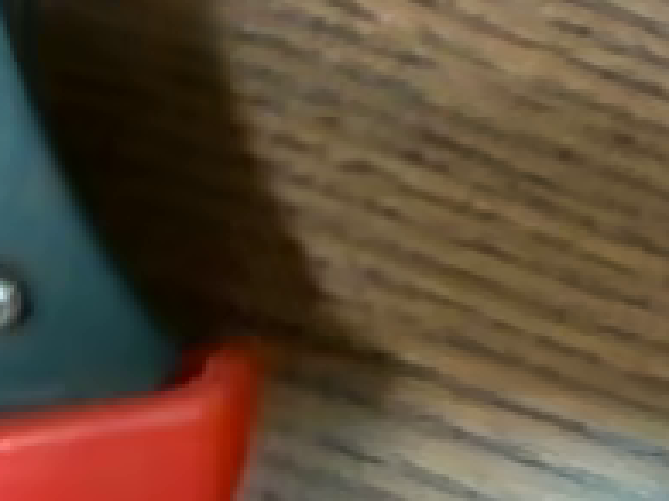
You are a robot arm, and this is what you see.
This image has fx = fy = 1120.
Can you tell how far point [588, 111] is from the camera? 75 mm
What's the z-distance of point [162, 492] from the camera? 74 mm
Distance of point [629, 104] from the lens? 75 mm
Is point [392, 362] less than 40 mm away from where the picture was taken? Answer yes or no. no
